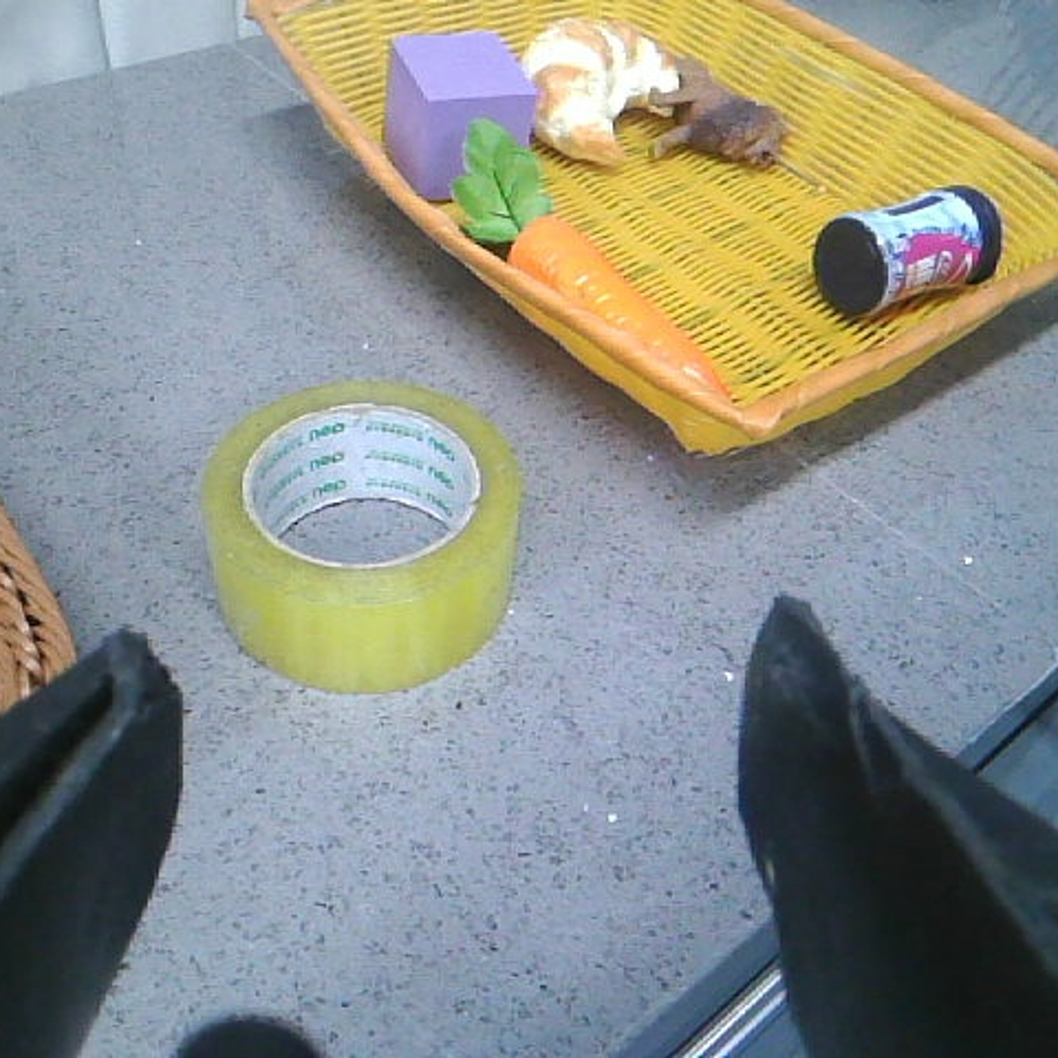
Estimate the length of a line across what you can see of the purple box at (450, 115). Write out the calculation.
Actual size: about 7.8 cm
Edges: (386, 115), (534, 115)
Size in pixels = 534 - 386 = 148 px
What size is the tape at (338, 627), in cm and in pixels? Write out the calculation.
Actual size: about 11.8 cm
Edges: (361, 382), (361, 691)
Size in pixels = 691 - 382 = 309 px
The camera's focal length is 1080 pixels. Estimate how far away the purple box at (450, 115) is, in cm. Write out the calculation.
Distance = focal length * actual size / size in pixels = 1080 * 7.8 / 148 = 56.9 cm
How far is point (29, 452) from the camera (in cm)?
44.4
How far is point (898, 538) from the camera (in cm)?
43.2
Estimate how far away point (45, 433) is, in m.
0.453
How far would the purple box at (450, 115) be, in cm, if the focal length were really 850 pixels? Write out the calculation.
Distance = focal length * actual size / size in pixels = 850 * 7.8 / 148 = 44.8 cm
